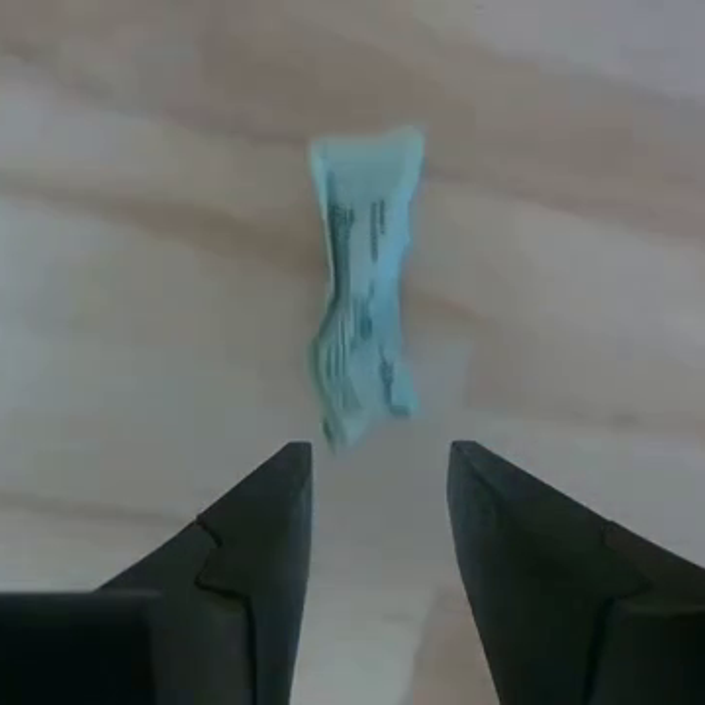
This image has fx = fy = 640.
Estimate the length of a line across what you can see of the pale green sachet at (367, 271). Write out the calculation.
True size ≈ 5.8 cm
Opposite edges: (367, 136), (367, 429)
Size in pixels = 429 - 136 = 293 px
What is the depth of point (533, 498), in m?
0.081
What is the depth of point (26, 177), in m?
0.114
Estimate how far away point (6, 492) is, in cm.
12.9
